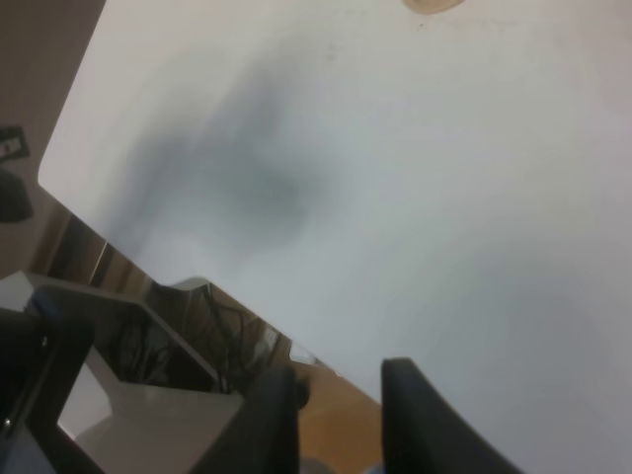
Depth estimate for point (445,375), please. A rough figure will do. 271mm from the camera.
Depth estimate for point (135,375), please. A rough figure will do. 2045mm from the camera.
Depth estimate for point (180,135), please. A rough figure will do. 529mm from the camera.
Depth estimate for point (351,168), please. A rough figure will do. 354mm from the camera.
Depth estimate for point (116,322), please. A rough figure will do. 2203mm from the camera.
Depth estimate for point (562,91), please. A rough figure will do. 267mm from the camera.
